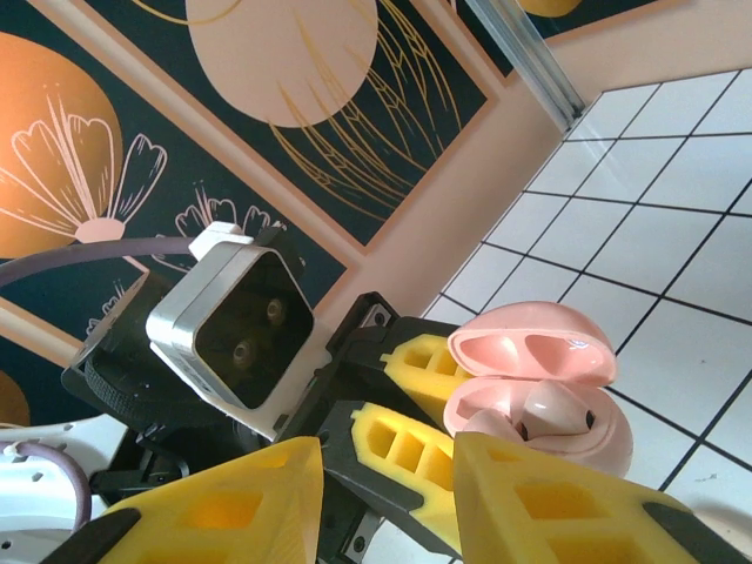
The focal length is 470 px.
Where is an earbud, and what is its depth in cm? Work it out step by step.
Location: (552, 411)
Edges: (522, 412), (585, 405)
Span in the image = √((585 - 522)² + (412 - 405)²) = 63 px
True span ≈ 1.6 cm
Depth = focal length · true span / span in the image = 470 · 1.6 / 63 = 11.9 cm
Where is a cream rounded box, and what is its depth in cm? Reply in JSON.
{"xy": [538, 358], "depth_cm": 12.2}
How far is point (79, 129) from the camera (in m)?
0.56
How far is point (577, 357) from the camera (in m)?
0.12
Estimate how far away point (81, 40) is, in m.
0.54
